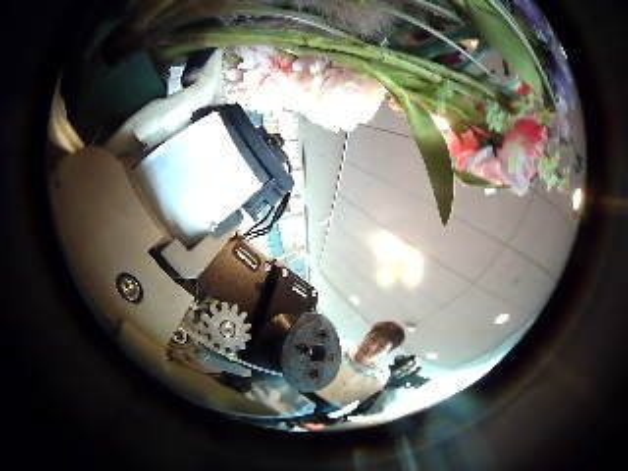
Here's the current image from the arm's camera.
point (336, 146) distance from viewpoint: 2.210 m
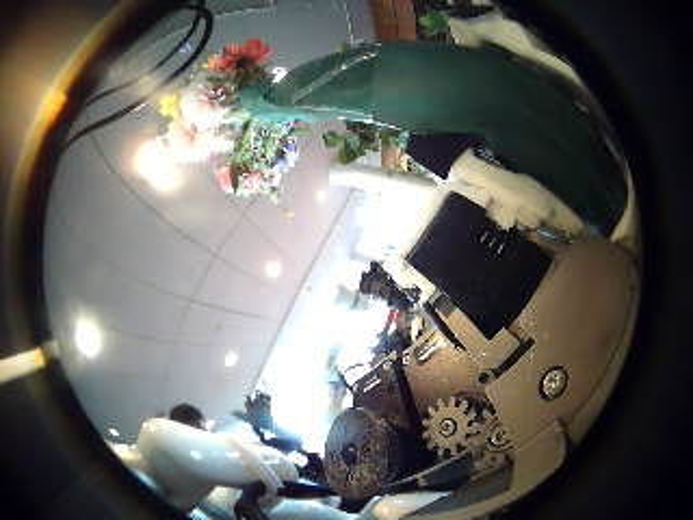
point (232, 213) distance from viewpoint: 1.693 m
